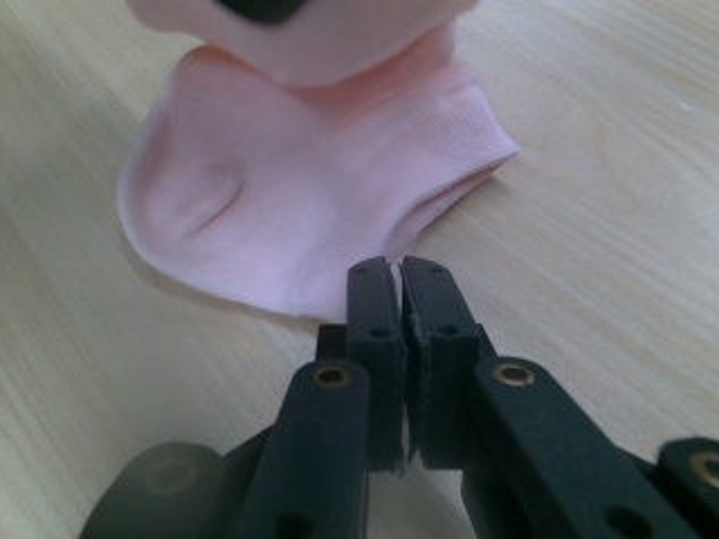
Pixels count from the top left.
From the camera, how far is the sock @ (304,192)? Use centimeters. Roughly 12.1 cm
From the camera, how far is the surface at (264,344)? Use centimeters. Roughly 11.2 cm
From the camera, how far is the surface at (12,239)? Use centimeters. Roughly 12.8 cm
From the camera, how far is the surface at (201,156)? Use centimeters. Roughly 12.6 cm
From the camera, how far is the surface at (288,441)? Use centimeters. Roughly 5.1 cm
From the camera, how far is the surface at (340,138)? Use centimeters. Roughly 13.5 cm
